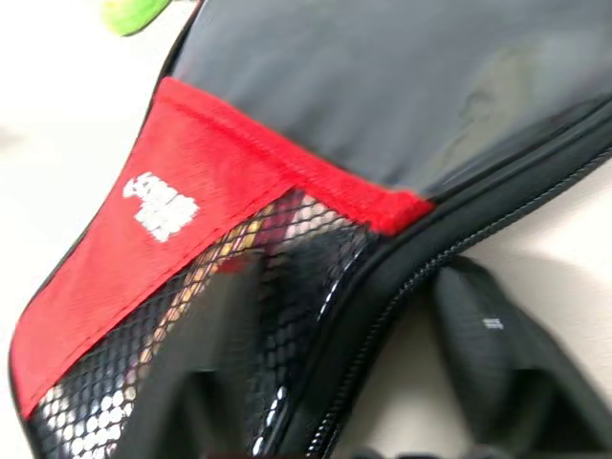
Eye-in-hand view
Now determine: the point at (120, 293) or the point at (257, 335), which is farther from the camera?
the point at (120, 293)
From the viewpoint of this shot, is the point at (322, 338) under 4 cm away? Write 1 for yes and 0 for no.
0
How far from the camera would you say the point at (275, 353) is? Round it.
9 cm
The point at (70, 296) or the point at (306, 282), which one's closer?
the point at (306, 282)
